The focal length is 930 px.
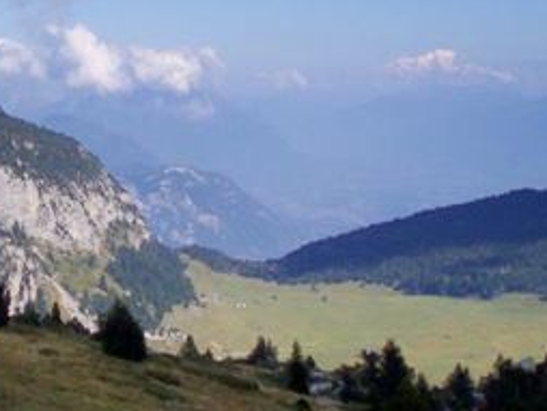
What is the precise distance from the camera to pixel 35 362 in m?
76.6

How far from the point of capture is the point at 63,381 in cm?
7144

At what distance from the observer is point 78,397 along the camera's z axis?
6727cm

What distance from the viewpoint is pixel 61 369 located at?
3038 inches
